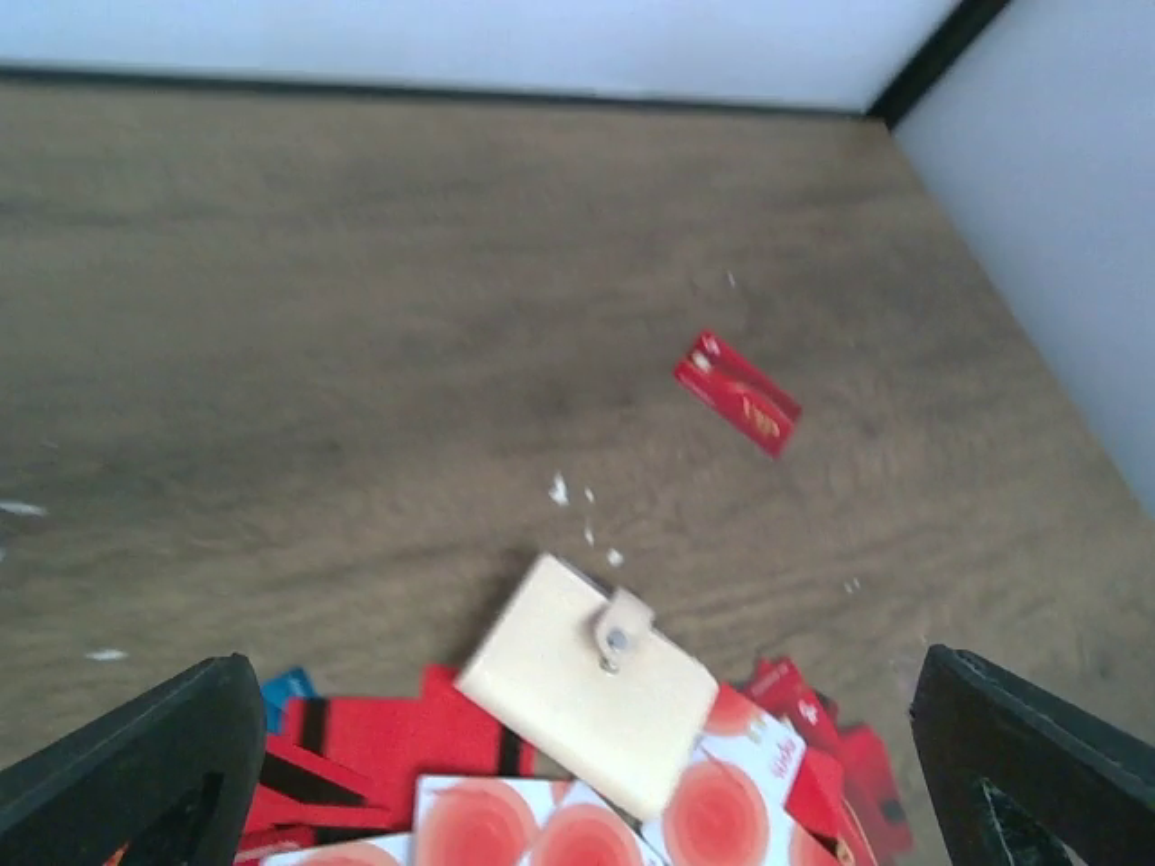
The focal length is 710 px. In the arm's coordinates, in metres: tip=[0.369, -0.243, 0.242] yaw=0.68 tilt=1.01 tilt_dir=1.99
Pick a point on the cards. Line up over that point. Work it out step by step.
Cards: pixel (369, 744)
Where the gripper would land: (369, 794)
Error right in the picture ≈ -0.003 m
Error up in the picture ≈ 0.019 m
Picture right, in the arm's axes = (cos(yaw), sin(yaw)) = (cos(0.68), sin(0.68)) = (0.778, 0.629)
Picture up, in the arm's axes = (-sin(yaw), cos(yaw)) = (-0.629, 0.778)
Move = error right * picture right + error up * picture up = -0.003 * (0.778, 0.629) + 0.019 * (-0.629, 0.778) = (-0.014, 0.013) m
Target = tip + move = (0.369, -0.243) + (-0.014, 0.013) = (0.355, -0.230) m
Distance to move = sqrt((-0.014)^2 + 0.013^2) = 0.019 m
Lined up to begin with (within 0.02 m)? 0.019 < 0.02, so yes
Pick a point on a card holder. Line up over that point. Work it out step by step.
Card holder: pixel (587, 684)
Where the gripper would land: (369, 794)
Error right in the picture ≈ 0.086 m
Error up in the picture ≈ 0.045 m
Picture right, in the arm's axes = (cos(yaw), sin(yaw)) = (cos(0.68), sin(0.68)) = (0.778, 0.629)
Picture up, in the arm's axes = (-sin(yaw), cos(yaw)) = (-0.629, 0.778)
Move = error right * picture right + error up * picture up = 0.086 * (0.778, 0.629) + 0.045 * (-0.629, 0.778) = (0.039, 0.089) m
Target = tip + move = (0.369, -0.243) + (0.039, 0.089) = (0.408, -0.154) m
Distance to move = sqrt(0.039^2 + 0.089^2) = 0.097 m
Lined up to begin with (within 0.02 m)? 0.097 >= 0.02, so no
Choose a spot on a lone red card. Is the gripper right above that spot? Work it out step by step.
Lone red card: pixel (739, 392)
Where the gripper would land: (369, 794)
Error right in the picture ≈ 0.201 m
Error up in the picture ≈ 0.240 m
Picture right, in the arm's axes = (cos(yaw), sin(yaw)) = (cos(0.68), sin(0.68)) = (0.778, 0.629)
Picture up, in the arm's axes = (-sin(yaw), cos(yaw)) = (-0.629, 0.778)
Move = error right * picture right + error up * picture up = 0.201 * (0.778, 0.629) + 0.240 * (-0.629, 0.778) = (0.005, 0.313) m
Target = tip + move = (0.369, -0.243) + (0.005, 0.313) = (0.374, 0.070) m
Distance to move = sqrt(0.005^2 + 0.313^2) = 0.313 m
Lined up (within 0.02 m)? 0.313 >= 0.02, so no
